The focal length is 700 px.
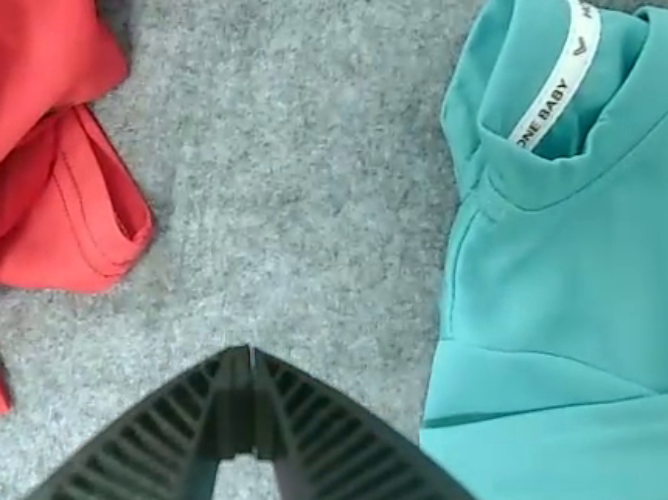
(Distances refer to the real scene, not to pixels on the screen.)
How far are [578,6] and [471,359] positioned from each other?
0.113 m

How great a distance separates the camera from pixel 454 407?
23.9cm

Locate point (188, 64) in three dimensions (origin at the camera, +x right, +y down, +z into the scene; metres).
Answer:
(-0.051, -0.066, 0.245)

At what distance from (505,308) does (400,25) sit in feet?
0.336

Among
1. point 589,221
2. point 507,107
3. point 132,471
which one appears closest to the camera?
point 132,471

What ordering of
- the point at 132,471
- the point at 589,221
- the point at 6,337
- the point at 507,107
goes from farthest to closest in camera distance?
the point at 6,337 → the point at 589,221 → the point at 507,107 → the point at 132,471

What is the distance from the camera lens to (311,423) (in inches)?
4.29

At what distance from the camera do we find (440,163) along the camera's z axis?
24.7 cm

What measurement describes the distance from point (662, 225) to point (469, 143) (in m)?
0.069

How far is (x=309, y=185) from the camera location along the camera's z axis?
247mm

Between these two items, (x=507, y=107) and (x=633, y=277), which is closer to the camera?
(x=507, y=107)

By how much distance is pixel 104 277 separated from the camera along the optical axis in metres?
0.231

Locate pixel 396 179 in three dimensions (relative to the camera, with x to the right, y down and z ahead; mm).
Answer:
(22, -25, 247)

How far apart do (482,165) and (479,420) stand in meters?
0.087

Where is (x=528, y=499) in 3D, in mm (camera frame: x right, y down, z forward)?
(64, 82, 235)

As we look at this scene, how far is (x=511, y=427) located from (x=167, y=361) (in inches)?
4.79

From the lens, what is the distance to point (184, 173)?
248 mm

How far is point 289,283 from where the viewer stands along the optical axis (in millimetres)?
249

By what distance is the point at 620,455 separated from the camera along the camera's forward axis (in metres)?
0.236

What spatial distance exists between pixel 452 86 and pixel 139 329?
0.452ft

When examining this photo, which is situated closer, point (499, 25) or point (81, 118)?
point (499, 25)

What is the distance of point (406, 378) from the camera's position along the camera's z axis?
0.819ft

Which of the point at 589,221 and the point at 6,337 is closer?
the point at 589,221
